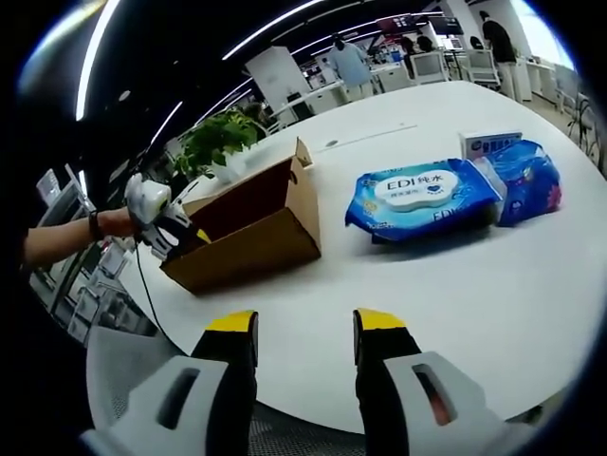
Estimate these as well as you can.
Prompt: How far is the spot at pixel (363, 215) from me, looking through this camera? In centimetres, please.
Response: 21.2

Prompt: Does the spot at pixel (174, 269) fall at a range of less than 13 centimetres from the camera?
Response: No.

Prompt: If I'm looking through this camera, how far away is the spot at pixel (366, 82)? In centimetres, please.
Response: 204.8

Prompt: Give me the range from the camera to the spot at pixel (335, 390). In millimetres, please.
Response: 131

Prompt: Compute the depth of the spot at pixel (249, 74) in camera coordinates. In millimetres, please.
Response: 4331

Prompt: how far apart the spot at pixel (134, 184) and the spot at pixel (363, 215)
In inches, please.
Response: 13.1

